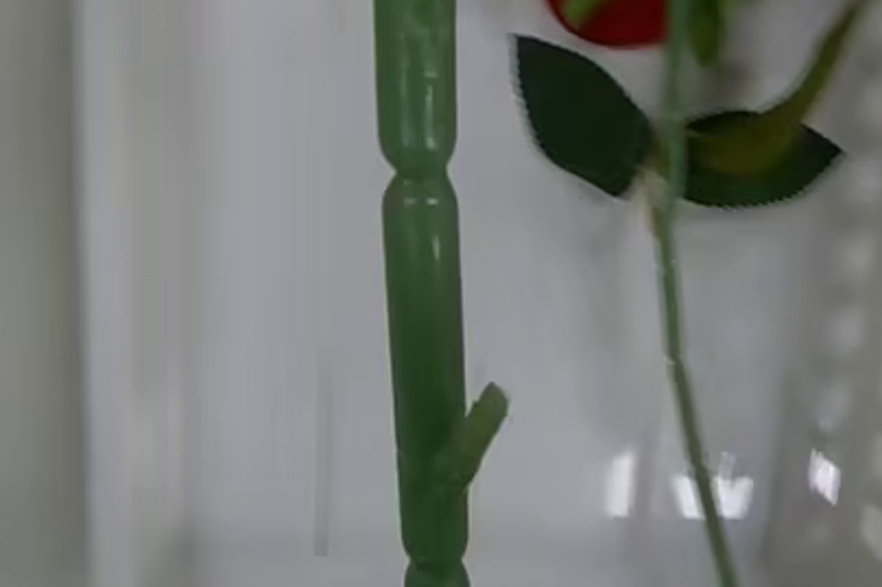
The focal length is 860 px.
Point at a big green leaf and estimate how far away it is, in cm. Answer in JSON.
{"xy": [575, 112], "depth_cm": 26.6}
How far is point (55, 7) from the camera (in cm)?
26.9
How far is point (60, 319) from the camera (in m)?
0.29
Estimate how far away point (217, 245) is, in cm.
27.9
